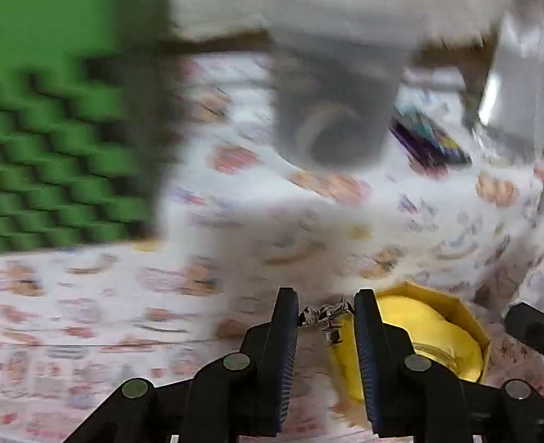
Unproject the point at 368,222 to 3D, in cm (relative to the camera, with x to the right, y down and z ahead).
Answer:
(6.0, 0.1, 20.3)

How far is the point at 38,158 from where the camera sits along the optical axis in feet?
0.386

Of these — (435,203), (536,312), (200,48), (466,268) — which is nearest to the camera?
(536,312)

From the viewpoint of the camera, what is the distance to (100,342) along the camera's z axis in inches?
9.82

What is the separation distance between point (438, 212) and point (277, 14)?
0.161 meters

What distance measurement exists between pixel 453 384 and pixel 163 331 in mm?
235

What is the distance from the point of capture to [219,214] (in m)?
0.184

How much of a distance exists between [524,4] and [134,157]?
0.302m

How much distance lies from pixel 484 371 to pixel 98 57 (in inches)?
11.01

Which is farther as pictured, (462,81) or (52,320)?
(462,81)

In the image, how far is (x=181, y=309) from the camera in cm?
22.9

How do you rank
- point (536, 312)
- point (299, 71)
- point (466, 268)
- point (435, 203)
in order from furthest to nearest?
point (466, 268)
point (435, 203)
point (299, 71)
point (536, 312)

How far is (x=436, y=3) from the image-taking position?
0.180 meters

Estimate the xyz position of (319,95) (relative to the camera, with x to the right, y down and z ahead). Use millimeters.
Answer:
(25, -68, 171)

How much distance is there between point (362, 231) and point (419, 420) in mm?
158

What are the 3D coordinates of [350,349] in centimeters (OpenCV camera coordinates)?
(5.4, 9.2, 22.2)

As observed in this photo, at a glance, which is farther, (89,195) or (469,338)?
(469,338)

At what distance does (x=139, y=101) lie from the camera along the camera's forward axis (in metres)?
0.144

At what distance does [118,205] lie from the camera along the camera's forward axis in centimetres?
14.3

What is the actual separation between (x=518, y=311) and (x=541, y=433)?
0.111 m

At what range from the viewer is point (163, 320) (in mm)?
236

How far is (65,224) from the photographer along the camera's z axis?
14.4 cm

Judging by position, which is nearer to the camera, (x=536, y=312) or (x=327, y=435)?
(x=536, y=312)
